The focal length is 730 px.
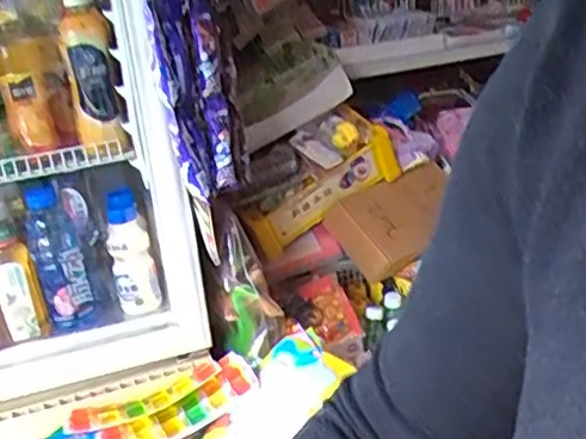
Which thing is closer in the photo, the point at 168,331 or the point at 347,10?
the point at 168,331

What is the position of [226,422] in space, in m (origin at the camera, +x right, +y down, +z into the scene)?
(-0.084, 0.255, 0.919)

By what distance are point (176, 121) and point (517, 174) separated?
2.145ft

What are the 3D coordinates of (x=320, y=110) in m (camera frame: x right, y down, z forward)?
(0.045, -0.181, 1.212)

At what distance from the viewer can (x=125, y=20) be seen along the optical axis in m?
0.888

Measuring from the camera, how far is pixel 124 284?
104.8 centimetres

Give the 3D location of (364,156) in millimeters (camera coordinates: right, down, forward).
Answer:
(121, -106, 1240)

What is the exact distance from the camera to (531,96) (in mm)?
239

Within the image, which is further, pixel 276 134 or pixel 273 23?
pixel 273 23

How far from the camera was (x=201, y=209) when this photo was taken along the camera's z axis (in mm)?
935

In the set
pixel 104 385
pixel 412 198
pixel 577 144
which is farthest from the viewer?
pixel 412 198

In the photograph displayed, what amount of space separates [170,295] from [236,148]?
0.791 feet

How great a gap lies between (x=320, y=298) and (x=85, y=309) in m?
0.363

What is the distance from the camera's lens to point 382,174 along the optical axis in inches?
51.22

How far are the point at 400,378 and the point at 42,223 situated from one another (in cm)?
77.9

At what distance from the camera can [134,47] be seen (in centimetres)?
90.1

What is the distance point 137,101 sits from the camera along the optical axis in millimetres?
951

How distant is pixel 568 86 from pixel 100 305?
3.045 ft

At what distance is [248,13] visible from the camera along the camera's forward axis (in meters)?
1.336

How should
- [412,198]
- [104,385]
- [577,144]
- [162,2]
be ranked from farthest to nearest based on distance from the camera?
1. [412,198]
2. [104,385]
3. [162,2]
4. [577,144]

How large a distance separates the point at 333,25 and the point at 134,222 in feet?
2.330

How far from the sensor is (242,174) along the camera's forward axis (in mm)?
1002
